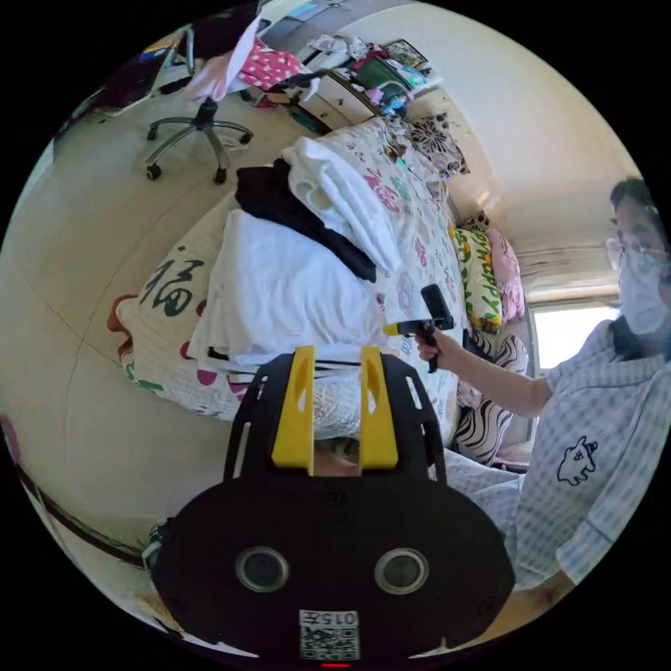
As the crow flies, the bed @ column 433, row 251 to the point at column 400, row 447 is 961 mm.
Checking the point at column 431, row 230 against the point at column 344, row 255, the one with less depth is the point at column 344, row 255.
From the look of it, the bed @ column 433, row 251 is 790 mm from the camera.
